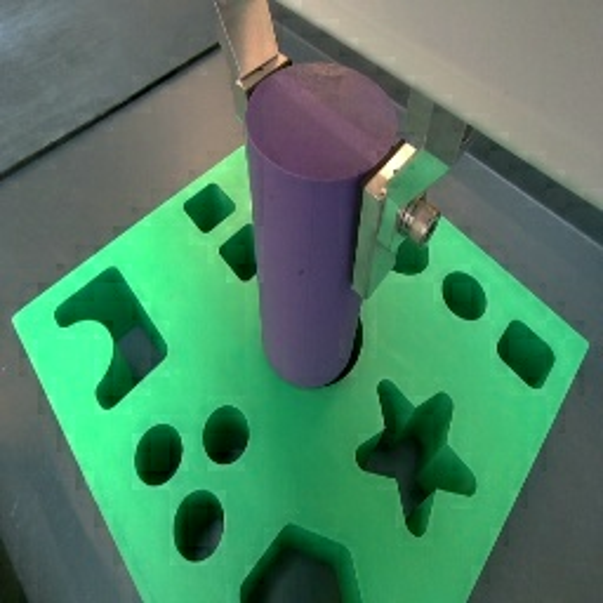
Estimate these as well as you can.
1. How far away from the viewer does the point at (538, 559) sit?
0.202 m
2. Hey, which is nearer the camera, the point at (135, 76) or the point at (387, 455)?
the point at (387, 455)
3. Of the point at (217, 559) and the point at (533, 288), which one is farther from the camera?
the point at (533, 288)
